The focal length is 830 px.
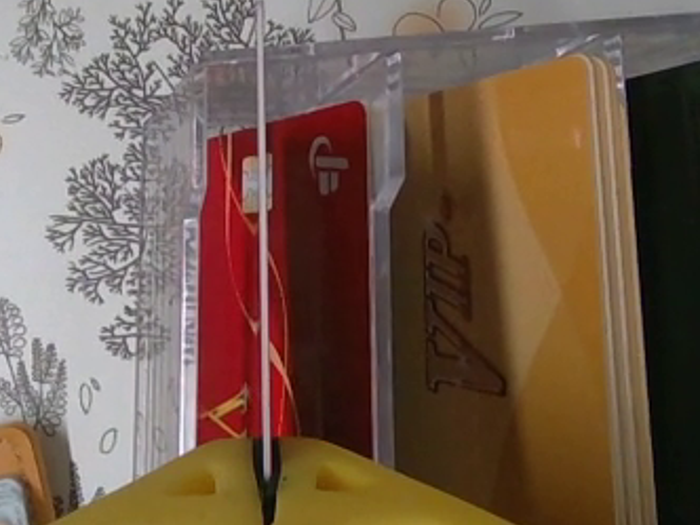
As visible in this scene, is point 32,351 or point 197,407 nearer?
point 197,407

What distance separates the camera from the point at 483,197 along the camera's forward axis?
0.444 ft

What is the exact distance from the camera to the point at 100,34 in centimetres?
18.3

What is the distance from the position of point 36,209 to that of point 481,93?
0.103 metres

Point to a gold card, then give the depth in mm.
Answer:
[502, 300], 133 mm

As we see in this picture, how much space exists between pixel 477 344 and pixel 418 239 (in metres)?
0.021

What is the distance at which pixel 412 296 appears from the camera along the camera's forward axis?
144 millimetres

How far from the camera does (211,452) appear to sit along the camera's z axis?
0.088 meters

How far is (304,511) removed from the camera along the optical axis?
0.076 m

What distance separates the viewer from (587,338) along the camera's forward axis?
12.3cm

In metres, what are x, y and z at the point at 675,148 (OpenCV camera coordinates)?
(0.049, -0.018, 0.129)

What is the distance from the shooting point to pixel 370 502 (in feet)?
0.256

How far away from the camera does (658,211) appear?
0.131 m

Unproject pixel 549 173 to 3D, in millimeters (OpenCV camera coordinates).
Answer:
(30, -14, 128)

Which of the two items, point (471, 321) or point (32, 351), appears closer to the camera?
point (471, 321)

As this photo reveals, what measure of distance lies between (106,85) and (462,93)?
0.087 m

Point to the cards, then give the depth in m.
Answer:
(313, 277), 0.142 m

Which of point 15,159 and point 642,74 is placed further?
point 15,159

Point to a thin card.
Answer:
[251,201]
